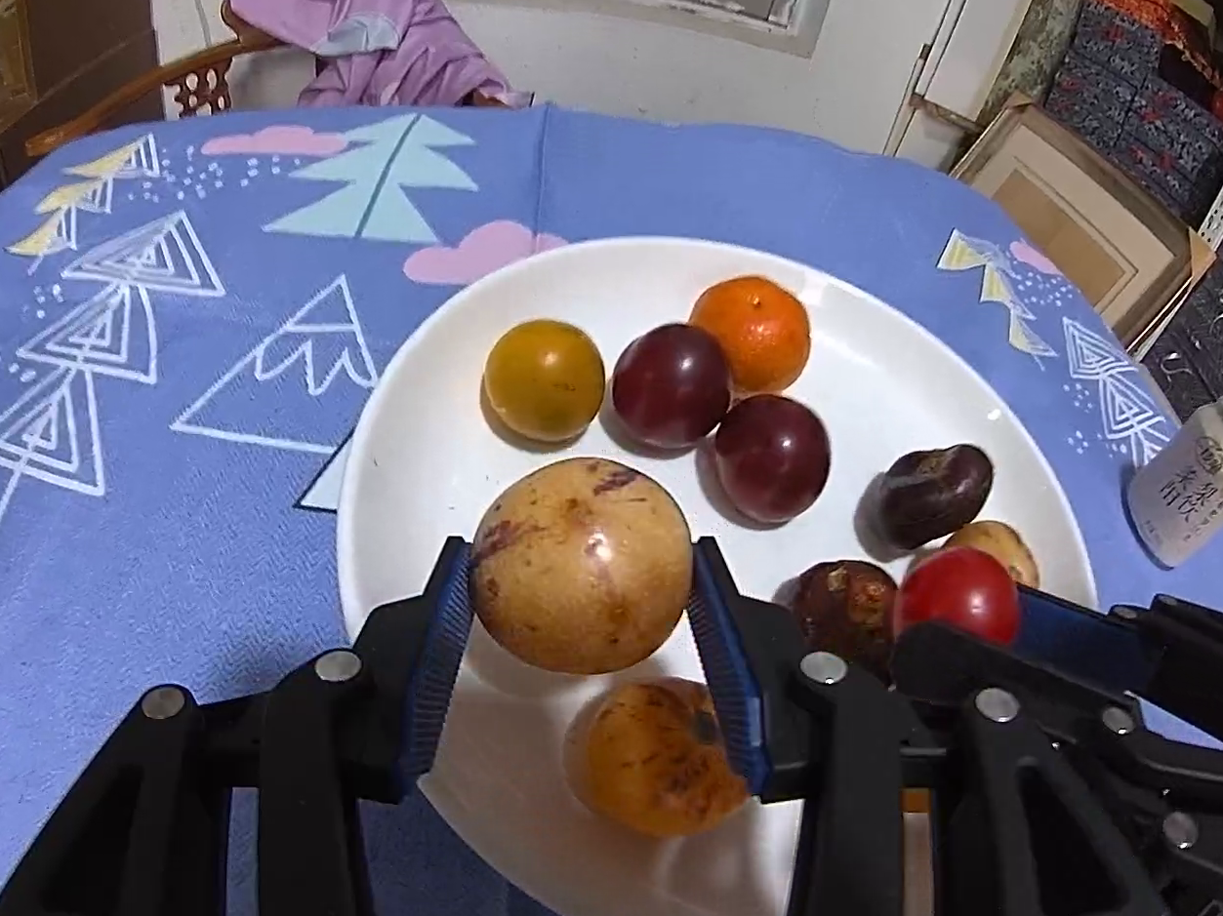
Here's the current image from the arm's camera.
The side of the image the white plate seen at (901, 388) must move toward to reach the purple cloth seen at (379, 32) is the left.
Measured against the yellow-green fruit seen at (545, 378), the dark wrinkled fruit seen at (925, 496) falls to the right in the image.
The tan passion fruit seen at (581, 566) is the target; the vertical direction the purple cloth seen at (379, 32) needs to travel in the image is down.
